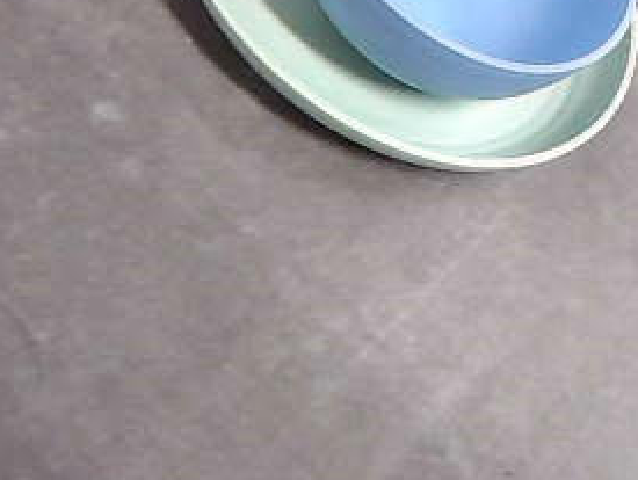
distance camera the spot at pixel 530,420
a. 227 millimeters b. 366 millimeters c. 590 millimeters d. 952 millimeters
b.
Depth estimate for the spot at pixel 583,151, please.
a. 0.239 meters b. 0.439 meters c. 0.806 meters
b.
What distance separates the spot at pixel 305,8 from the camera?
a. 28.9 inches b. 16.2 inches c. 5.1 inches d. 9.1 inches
b.
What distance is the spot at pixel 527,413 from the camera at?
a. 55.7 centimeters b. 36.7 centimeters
b.
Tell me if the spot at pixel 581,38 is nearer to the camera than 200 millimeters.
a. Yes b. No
b.
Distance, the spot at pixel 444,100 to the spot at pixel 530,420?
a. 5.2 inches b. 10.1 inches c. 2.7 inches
a.
